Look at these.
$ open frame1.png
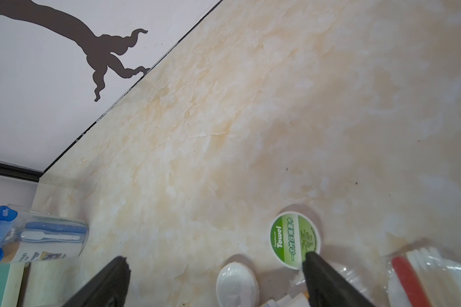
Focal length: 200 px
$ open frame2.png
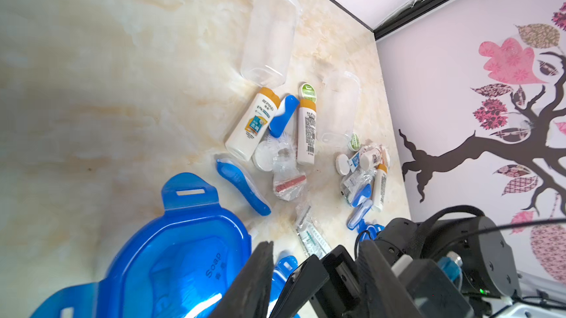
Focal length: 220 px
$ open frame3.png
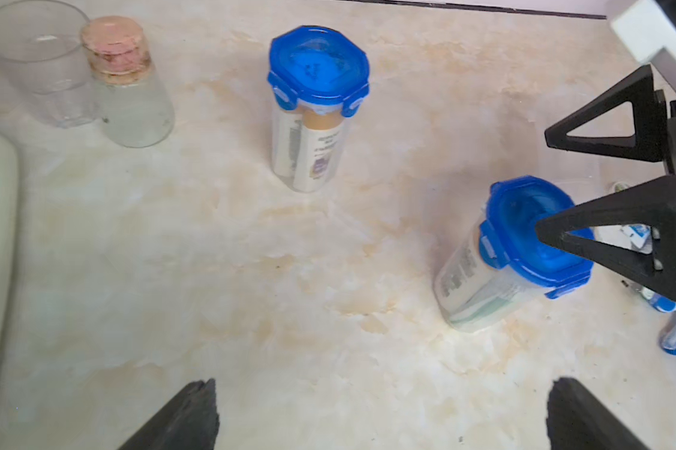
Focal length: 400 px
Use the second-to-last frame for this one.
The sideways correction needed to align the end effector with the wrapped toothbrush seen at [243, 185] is 9.8cm to the left.
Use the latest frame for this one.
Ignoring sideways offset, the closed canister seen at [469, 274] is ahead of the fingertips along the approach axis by 20.4cm.
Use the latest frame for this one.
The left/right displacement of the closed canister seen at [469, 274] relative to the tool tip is 7.8cm to the right.
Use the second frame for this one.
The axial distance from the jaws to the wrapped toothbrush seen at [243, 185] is 18.0cm.
